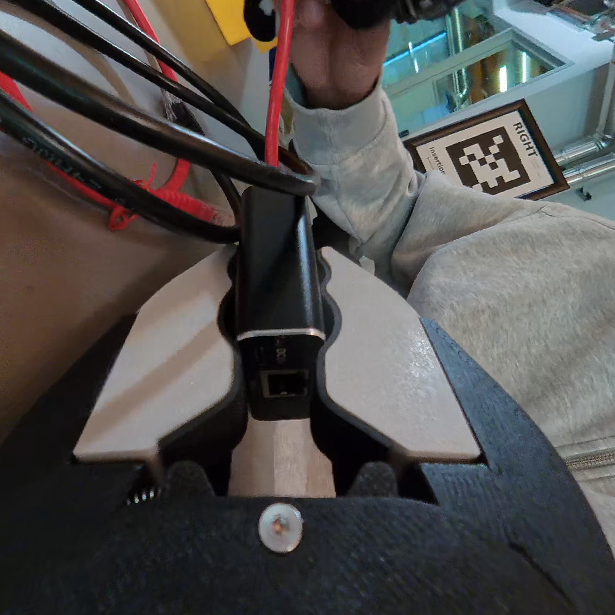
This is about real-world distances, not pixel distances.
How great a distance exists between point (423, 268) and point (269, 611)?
366 mm

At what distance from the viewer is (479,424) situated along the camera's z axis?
7.2 cm

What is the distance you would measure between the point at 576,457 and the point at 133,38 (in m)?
0.394

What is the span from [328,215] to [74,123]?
31.0cm

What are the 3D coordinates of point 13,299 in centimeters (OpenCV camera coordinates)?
(-7.4, -0.2, 8.9)

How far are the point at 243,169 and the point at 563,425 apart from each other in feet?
1.099

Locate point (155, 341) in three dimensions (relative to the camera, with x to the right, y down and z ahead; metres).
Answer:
(-0.035, 0.007, 0.085)

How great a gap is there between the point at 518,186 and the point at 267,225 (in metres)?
0.961

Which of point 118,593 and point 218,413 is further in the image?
point 218,413

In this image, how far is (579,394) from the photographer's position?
1.030 feet

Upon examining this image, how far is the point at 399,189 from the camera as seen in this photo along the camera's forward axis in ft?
1.357

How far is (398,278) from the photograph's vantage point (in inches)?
18.18

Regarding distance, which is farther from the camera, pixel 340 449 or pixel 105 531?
pixel 340 449

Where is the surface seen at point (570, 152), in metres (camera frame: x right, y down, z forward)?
(2.006, -1.208, 2.863)

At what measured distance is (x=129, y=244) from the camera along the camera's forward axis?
13.4 cm

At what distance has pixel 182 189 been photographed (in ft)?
0.603

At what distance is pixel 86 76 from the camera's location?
136 mm

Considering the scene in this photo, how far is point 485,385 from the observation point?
0.259ft

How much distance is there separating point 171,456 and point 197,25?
13.41 inches

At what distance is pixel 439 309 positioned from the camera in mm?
342
